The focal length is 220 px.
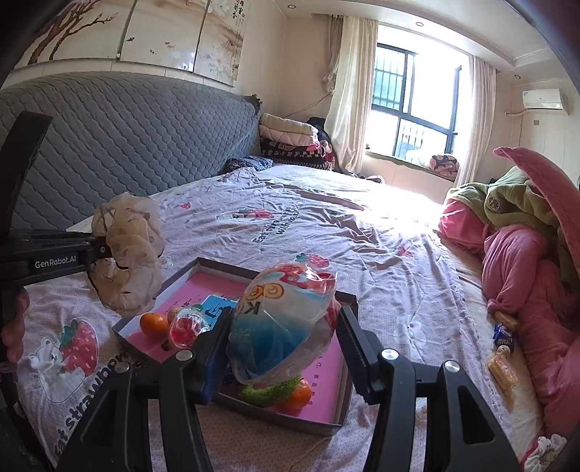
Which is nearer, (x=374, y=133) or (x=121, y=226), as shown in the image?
(x=121, y=226)

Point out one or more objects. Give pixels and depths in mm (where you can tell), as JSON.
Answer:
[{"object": "red wrapped ball", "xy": [185, 327], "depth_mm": 229}, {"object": "green fuzzy ring", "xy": [268, 394]}, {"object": "scrunchie", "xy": [127, 254], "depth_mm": 138}, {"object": "plastic-wrapped egg toy", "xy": [286, 305], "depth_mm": 92}, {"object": "grey quilted headboard", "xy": [127, 138], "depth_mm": 622}, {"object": "blue card", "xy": [214, 309], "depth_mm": 333}]

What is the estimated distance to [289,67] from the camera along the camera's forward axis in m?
2.112

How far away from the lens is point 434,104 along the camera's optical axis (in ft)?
7.578

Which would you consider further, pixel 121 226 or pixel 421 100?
pixel 421 100

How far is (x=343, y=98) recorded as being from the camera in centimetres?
206.0

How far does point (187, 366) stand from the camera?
66 millimetres

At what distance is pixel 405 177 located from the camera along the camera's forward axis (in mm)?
2428

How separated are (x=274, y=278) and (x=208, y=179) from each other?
1074mm

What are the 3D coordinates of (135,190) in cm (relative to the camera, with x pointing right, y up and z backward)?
(-62.5, 26.3, -73.1)

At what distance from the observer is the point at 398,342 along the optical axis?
299mm

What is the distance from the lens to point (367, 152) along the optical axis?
2481 mm

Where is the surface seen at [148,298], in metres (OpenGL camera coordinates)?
(-0.113, -0.036, -0.152)

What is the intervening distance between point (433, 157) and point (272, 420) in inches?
120.48

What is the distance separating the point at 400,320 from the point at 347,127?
8.272 feet

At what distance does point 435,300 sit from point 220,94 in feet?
5.205

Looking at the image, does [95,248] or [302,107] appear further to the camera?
[302,107]

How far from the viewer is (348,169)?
94.51 inches
